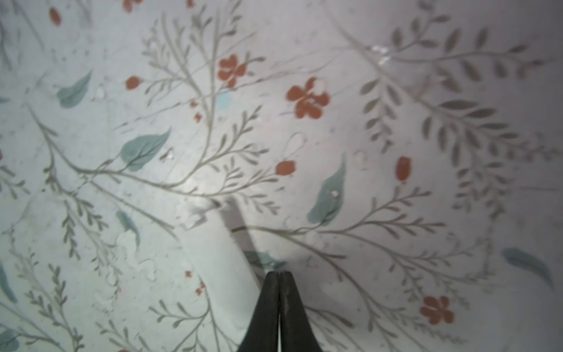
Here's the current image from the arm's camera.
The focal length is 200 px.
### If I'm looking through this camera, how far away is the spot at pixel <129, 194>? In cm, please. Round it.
~10 centimeters

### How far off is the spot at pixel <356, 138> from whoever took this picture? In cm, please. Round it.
~8 centimeters

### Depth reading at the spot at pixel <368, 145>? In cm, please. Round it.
~8 centimeters

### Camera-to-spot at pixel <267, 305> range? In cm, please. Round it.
~7 centimeters

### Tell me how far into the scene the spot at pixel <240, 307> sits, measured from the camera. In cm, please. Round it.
~10 centimeters

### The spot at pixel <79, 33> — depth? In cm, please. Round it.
~9 centimeters

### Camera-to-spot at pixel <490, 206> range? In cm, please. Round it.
~8 centimeters

